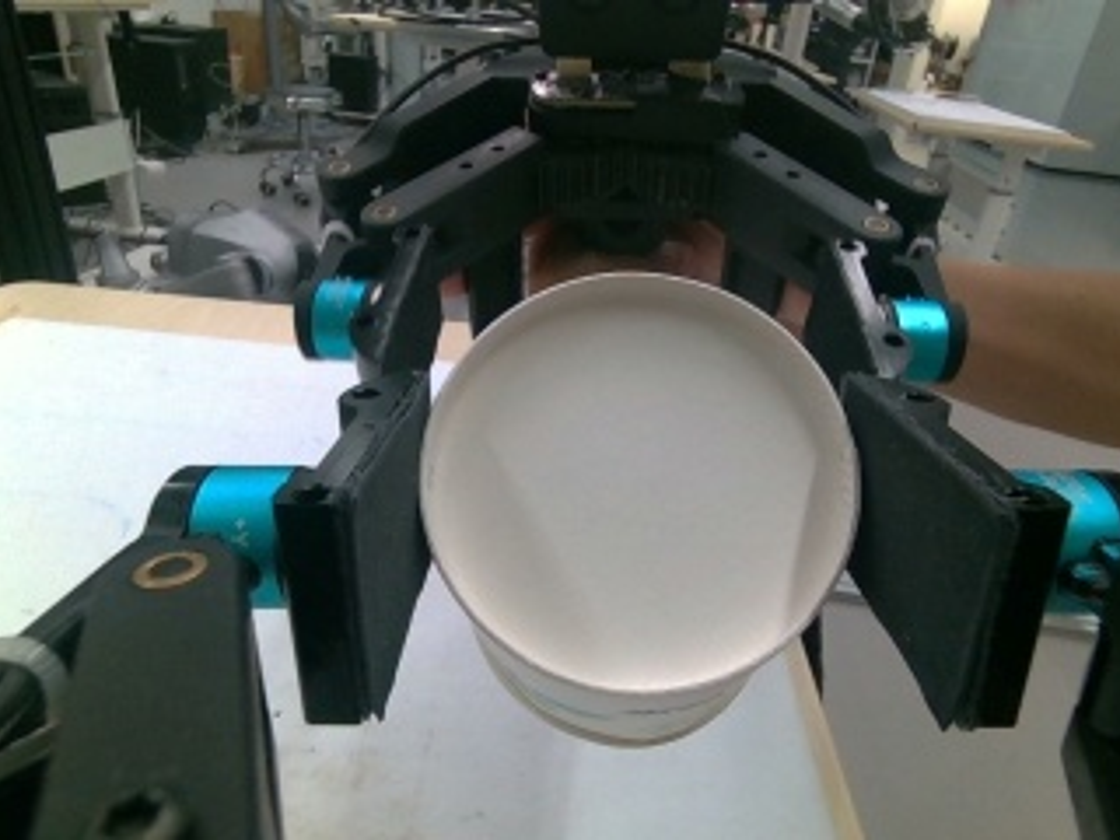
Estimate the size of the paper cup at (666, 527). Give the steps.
Actual size ≈ 4.8 cm
Edges: (478, 340), (783, 644)
Apparent size = √((783 − 478)² + (644 − 340)²) = 431 px
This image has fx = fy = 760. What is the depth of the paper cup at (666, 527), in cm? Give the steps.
Distance = focal length × actual size ÷ apparent size = 760 × 4.8 ÷ 431 = 8.5 cm
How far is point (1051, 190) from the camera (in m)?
5.074
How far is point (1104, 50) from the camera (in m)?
4.749
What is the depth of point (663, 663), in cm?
7.9
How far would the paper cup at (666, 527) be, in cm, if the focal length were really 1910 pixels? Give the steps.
Distance = focal length × actual size ÷ apparent size = 1910 × 4.8 ÷ 431 = 21.3 cm
